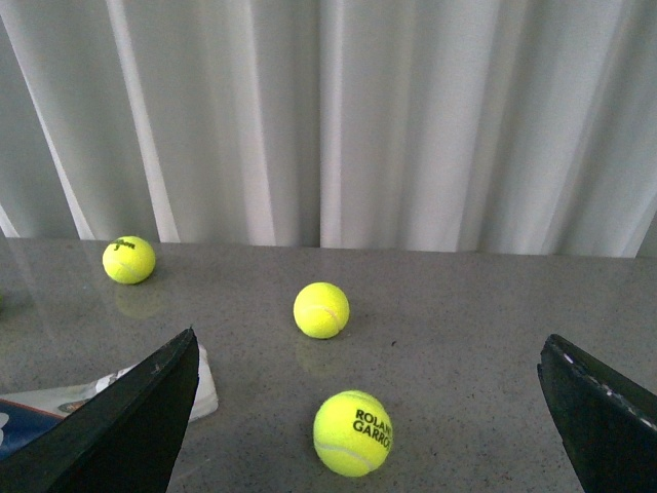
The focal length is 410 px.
[request] In the gripper's frame of reference, is the ball at [352, 430] up or down from the jaws' axis, and how much in millimeters? Roughly is fine. Number only. Count down as positive.
[reply] 218
[request] Forward gap along the tool axis between gripper tips and the ball at [352, 430] in millimeters? Roughly is fine. Number only.
[reply] 135
